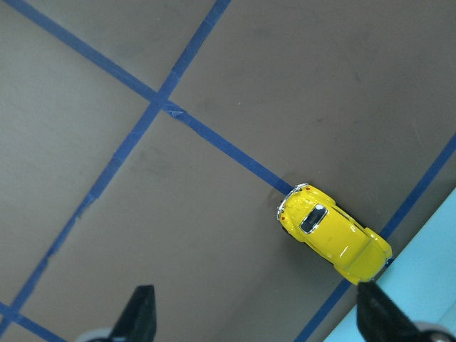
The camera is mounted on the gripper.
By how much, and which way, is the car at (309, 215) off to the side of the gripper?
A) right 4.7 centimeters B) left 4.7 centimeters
A
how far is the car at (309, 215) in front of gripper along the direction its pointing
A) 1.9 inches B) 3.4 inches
B
